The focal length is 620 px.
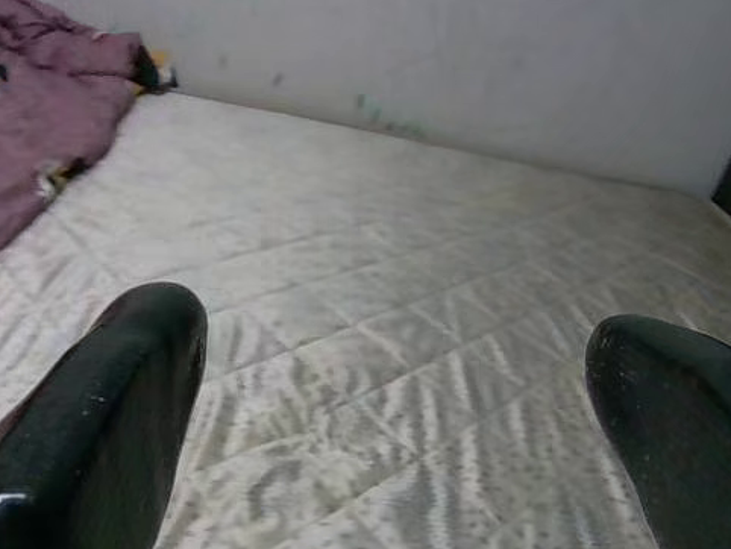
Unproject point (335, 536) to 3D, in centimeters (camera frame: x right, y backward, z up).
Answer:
(-2.4, -48.2, -20.7)

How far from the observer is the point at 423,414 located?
61.9 cm

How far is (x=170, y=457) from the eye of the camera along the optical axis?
87 millimetres

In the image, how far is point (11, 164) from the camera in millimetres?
822

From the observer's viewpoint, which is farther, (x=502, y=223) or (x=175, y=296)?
(x=502, y=223)

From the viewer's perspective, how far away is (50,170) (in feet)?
2.74

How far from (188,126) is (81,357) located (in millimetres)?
1124

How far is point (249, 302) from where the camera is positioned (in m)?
0.72

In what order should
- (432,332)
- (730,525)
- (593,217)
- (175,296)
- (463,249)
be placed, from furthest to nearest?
(593,217) > (463,249) > (432,332) > (175,296) > (730,525)

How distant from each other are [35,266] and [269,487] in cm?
39.8

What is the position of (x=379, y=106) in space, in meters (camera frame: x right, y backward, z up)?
(0.029, -1.296, 0.351)

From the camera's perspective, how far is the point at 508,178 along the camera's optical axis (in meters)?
1.23

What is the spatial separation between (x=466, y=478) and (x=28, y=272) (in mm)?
522

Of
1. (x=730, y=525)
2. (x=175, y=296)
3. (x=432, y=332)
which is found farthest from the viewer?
(x=432, y=332)

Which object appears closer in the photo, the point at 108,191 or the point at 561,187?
the point at 108,191

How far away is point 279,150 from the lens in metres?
1.11

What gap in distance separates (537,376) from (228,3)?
936 millimetres

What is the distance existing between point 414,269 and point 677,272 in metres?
0.48

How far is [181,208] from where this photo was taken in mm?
870

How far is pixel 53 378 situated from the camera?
0.07 m

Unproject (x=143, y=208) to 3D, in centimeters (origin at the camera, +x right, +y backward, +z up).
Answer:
(-30.8, -85.0, 9.1)

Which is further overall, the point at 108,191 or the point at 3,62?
the point at 3,62

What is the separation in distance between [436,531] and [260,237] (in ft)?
1.56
